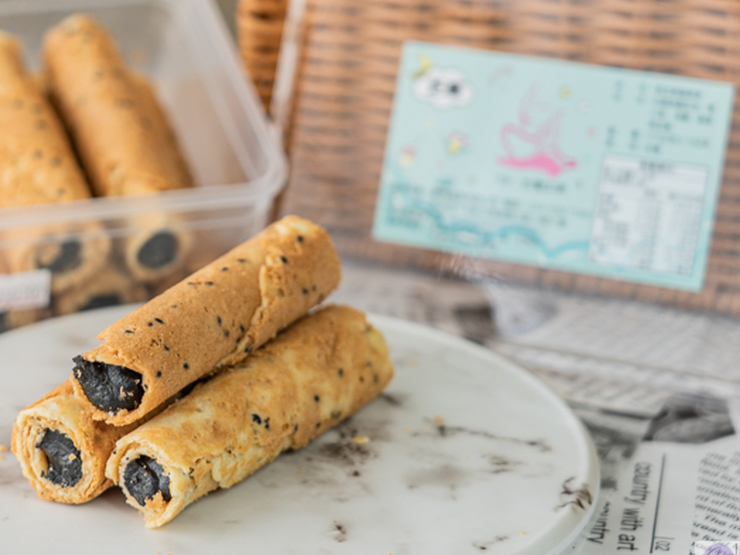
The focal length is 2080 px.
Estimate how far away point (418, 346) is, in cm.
57.5
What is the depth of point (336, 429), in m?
0.538
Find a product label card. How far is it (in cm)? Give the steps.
Location: (553, 163)
Edges: (385, 143), (719, 186)
Apparent size = sqrt((719 - 385)**2 + (186 - 143)**2) = 337 px
Actual size ~ 9.8 cm
Distance from the camera = focal length * actual size / apparent size = 2080 * 9.8 / 337 = 60.5 cm
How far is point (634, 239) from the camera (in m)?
0.592
